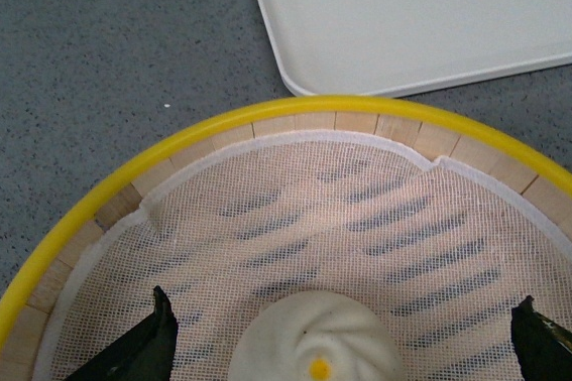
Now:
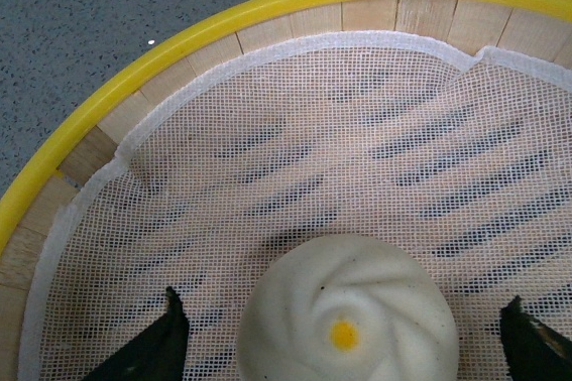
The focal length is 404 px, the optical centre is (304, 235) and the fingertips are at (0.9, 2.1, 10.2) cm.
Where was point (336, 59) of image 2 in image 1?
[327, 149]
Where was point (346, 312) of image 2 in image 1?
[322, 352]
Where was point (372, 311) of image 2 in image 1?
[342, 353]
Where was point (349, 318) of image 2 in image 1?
[324, 357]
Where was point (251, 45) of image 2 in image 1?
[262, 132]
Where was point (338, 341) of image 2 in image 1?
[315, 374]
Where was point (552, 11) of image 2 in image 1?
[487, 141]
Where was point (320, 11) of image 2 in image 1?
[319, 115]
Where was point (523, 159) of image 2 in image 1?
[465, 244]
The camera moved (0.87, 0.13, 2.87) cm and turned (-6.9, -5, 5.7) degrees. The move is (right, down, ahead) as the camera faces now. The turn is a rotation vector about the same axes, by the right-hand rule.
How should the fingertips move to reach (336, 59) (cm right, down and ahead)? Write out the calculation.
In image 1: (327, 149)
Lens distortion: small
Without the rotation = (327, 149) rotated by (6.9, 5, -5.7) degrees = (352, 92)
Shift in y = 92 − 59 = 33 px
Pixels from centre = 92 − 235 = -143 px
Depth = (focal length × move down − pixels from centre × move ahead) ÷ shift = (404 × 0.13 − (-143) × 2.87) ÷ 33 = (52.52 − (-410.41)) ÷ 33 = 462.93 ÷ 33 = 14.0 cm
Right of the camera = (x − centre x) × depth ÷ focal length = (336 − 304) × 14.0 ÷ 404 = 1.1 cm
Down from the camera = (y − centre y) × depth ÷ focal length = (59 − 235) × 14.0 ÷ 404 = -6.1 cm
Offset = (right, down, depth) − fingertips = (1.1, -6.1, 14.0) − (0.9, 2.1, 10.2) = (0.2, -8.2, 3.8) cm
Is that point where the fingertips would close? no
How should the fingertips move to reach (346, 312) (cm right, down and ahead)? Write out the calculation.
In image 1: (322, 352)
Lens distortion: small, but the parallax is too slight for a reliable depth
Depth by eye ≈ 8.8 cm
Right of the camera = (x − centre x) × depth ÷ focal length = (346 − 304) × 8.8 ÷ 404 = 0.9 cm
Down from the camera = (y − centre y) × depth ÷ focal length = (312 − 235) × 8.8 ÷ 404 = 1.7 cm
Offset = (right, down, depth) − fingertips = (0.9, 1.7, 8.8) − (0.9, 2.1, 10.2) = (0.0, -0.4, -1.4) cm
Is that point where the fingertips would close? maybe
